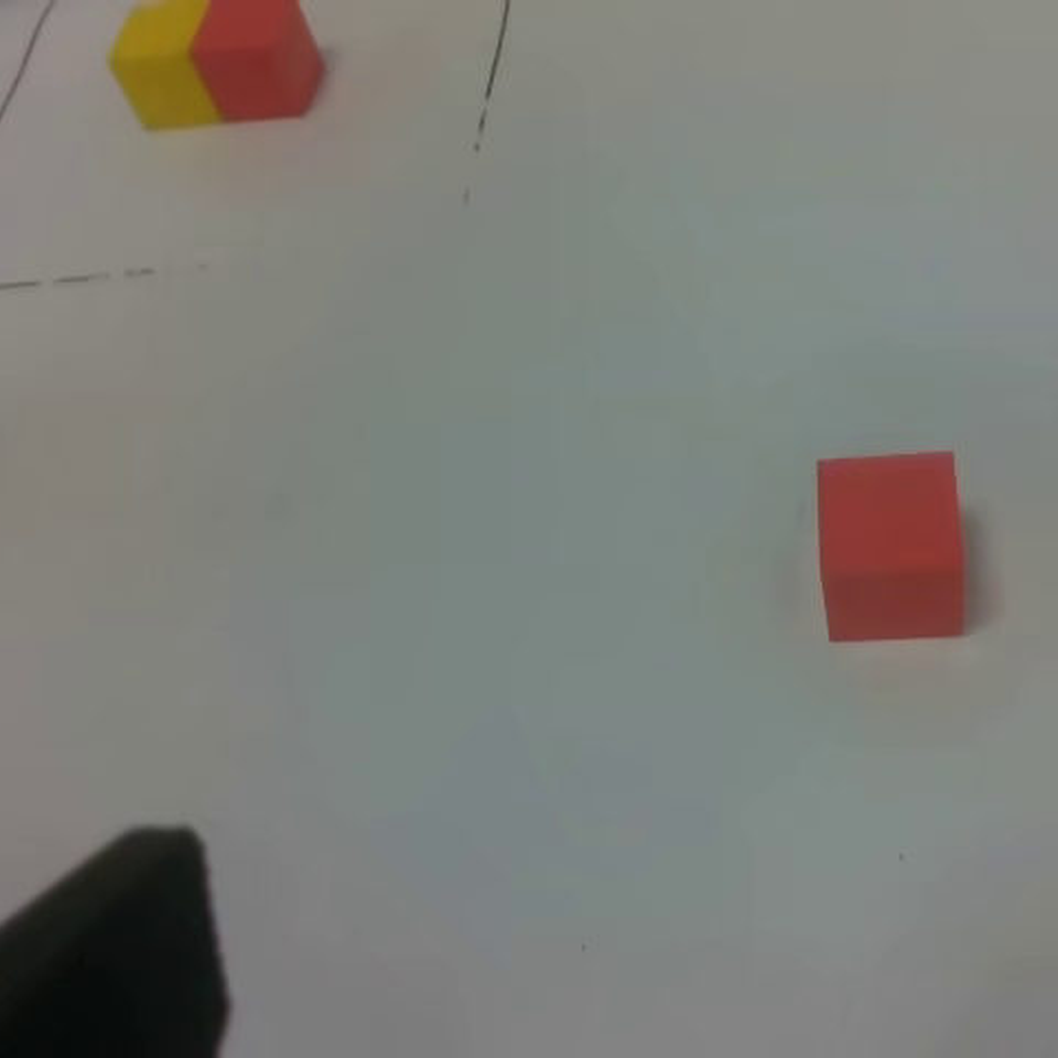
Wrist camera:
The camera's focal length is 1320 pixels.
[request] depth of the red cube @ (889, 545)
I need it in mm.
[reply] Somewhere near 339 mm.
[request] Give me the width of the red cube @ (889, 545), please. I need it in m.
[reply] It measures about 0.036 m.
